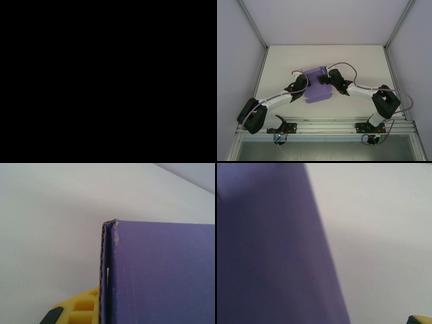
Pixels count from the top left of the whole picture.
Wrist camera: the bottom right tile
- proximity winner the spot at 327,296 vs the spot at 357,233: The spot at 327,296.
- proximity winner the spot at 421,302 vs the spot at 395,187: The spot at 421,302.
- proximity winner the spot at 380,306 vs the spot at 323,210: The spot at 380,306.
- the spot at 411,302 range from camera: 24cm.
